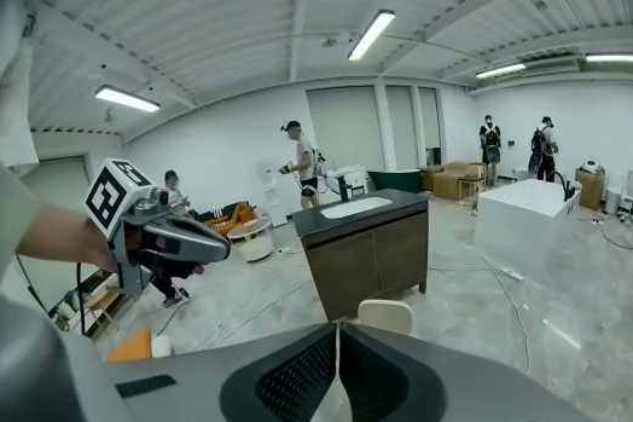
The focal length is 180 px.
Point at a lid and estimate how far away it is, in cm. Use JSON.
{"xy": [385, 317], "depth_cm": 57.6}
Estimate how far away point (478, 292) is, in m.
1.184
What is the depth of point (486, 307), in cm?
104.2
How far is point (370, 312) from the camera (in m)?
0.583
